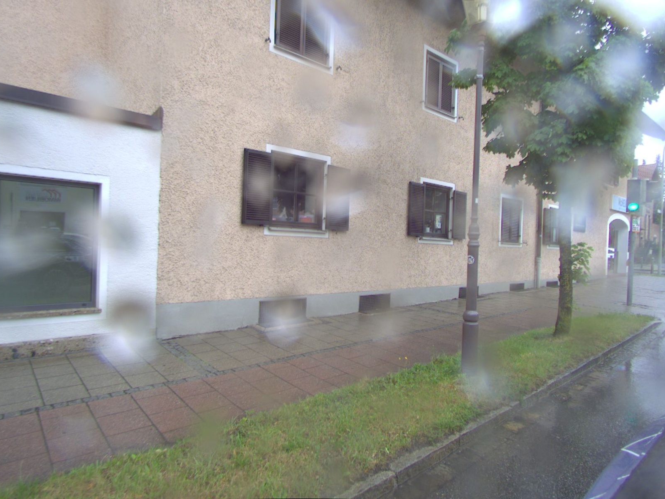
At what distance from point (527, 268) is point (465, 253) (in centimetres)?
351

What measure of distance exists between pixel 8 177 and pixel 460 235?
30.3 feet

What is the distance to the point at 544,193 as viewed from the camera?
715 centimetres

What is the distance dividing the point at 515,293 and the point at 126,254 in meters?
10.4

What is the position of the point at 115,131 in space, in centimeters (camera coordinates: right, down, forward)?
(-279, -146, 510)

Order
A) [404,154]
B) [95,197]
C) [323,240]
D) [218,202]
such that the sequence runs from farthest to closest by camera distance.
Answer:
[404,154] > [323,240] > [218,202] > [95,197]

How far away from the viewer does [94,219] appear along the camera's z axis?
508 centimetres

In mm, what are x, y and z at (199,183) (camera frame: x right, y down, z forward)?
(-1935, -929, 5873)

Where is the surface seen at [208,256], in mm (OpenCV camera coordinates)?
(-1846, 105, 6014)

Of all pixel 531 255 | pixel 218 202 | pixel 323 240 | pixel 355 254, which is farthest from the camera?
pixel 531 255

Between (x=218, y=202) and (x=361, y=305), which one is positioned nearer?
(x=218, y=202)

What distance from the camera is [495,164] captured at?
11597 millimetres

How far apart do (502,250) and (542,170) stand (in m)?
5.48

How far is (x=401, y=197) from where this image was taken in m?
8.91

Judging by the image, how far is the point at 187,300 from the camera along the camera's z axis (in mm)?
5797

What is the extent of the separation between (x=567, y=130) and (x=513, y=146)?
0.90 metres

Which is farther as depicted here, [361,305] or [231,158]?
[361,305]

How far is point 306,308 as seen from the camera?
7273 mm

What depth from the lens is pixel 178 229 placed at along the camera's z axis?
568 cm

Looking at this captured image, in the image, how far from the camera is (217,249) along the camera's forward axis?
241 inches

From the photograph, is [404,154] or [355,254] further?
[404,154]

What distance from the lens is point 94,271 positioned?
5094mm

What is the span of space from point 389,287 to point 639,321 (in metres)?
4.43
